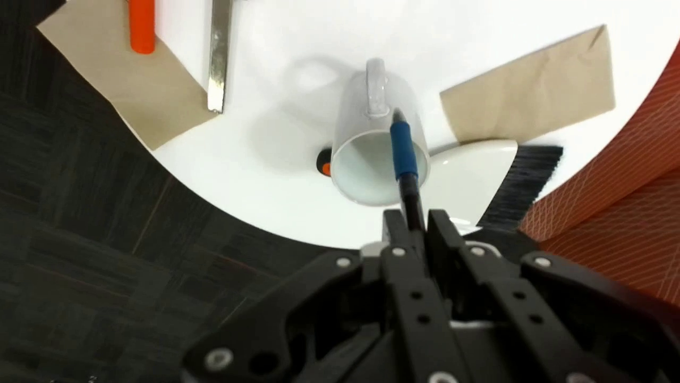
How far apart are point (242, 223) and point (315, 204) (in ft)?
3.917

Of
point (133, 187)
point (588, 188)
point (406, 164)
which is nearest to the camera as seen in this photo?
point (406, 164)

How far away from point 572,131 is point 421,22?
0.229m

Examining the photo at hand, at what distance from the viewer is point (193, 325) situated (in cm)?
235.5

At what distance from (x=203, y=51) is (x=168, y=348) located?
2.685 meters

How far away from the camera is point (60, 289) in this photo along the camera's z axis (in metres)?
2.106

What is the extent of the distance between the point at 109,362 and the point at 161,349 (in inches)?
19.94

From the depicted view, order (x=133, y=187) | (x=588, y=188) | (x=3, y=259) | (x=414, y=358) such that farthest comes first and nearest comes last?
(x=3, y=259), (x=133, y=187), (x=588, y=188), (x=414, y=358)

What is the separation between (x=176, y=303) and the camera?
2177mm

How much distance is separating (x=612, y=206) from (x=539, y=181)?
0.658 m

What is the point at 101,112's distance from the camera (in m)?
1.314

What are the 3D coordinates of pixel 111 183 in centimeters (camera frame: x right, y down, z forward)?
(-91.6, -3.8, 154.1)

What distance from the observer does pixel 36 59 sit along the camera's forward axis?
46.87 inches

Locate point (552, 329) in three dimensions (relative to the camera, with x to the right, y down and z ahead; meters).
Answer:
(0.046, 0.030, 0.085)

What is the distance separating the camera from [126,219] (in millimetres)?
1692

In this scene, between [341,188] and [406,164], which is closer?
[406,164]

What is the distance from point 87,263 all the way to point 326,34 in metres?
2.045

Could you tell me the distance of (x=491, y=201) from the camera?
51.7 centimetres

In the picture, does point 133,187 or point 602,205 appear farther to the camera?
point 133,187

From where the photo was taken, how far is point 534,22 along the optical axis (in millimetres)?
377

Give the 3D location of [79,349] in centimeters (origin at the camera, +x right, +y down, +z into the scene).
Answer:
(-177.9, 105.7, 263.4)

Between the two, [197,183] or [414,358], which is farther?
[197,183]

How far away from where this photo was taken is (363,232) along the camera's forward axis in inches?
23.28
